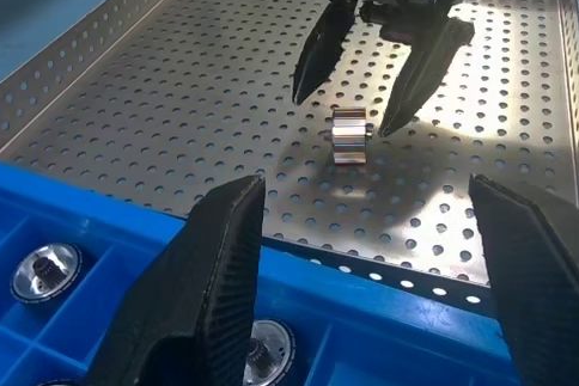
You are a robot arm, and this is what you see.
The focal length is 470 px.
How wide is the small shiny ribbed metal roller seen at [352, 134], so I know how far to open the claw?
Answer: Approximately 2.4 cm.
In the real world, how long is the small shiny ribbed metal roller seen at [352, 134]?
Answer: Around 3.5 cm, longest side.
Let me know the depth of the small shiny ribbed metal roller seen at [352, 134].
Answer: Maybe 29.0 cm.
